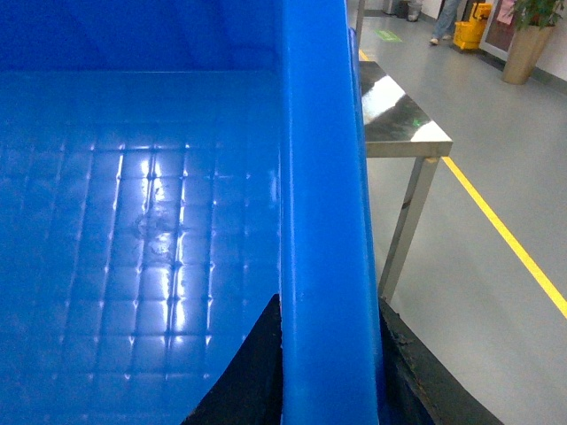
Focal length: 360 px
Prompt: please estimate depth for the steel table at (398, 119)
Response: From the viewpoint of this photo, the steel table at (398, 119) is 36.1 inches away.

Prompt: What distance separates the spot at pixel (150, 76) from the camera?
Response: From the look of it, the spot at pixel (150, 76) is 10.5 inches from the camera.

Prompt: What's the range from the camera to the spot at pixel (121, 50)?
Response: The depth of the spot at pixel (121, 50) is 9.9 inches.

Prompt: What's the distance from my viewpoint to the spot at pixel (231, 412)?
Response: The camera sees the spot at pixel (231, 412) at a depth of 2.4 inches.

Prompt: How far away from the viewer does the spot at pixel (125, 177) sit?
Response: The spot at pixel (125, 177) sits 9.8 inches from the camera.

Prompt: What's the camera's distance to the spot at pixel (166, 363)?
Response: The distance between the lens and the spot at pixel (166, 363) is 8.4 inches.

Prompt: Tell me the distance between the spot at pixel (166, 363) and the spot at pixel (231, 412).
Response: The distance of the spot at pixel (166, 363) from the spot at pixel (231, 412) is about 6.8 inches.

